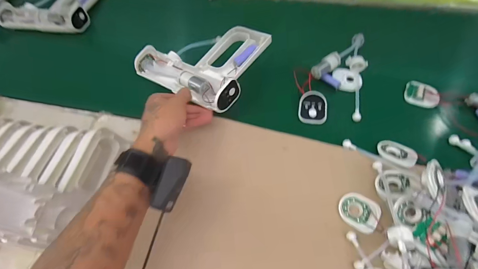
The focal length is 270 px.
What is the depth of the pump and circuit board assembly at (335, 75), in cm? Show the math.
Edge pixels: (356, 33), (356, 122)
Actual size ≈ 17.3 cm
Apparent size = 122 − 33 = 89 px
Distance = focal length × actual size / apparent size = 270 × 17.3 / 89 = 52.5 cm
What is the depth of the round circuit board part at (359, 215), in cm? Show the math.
Edge pixels: (338, 202), (378, 222)
Actual size ≈ 6.8 cm
Apparent size = √((378 − 338)² + (222 − 202)²) = 45 px
Distance = focal length × actual size / apparent size = 270 × 6.8 / 45 = 40.8 cm
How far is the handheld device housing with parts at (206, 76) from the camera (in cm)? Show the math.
Edge pixels: (136, 55), (259, 55)
Actual size ≈ 23.7 cm
Apparent size = 259 − 136 = 123 px
Distance = focal length × actual size / apparent size = 270 × 23.7 / 123 = 52.0 cm
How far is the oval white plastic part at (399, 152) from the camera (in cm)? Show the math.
Edge pixels: (376, 145), (416, 161)
Actual size ≈ 7.1 cm
Apparent size = √((416 − 376)² + (161 − 145)²) = 43 px
Distance = focal length × actual size / apparent size = 270 × 7.1 / 43 = 44.6 cm
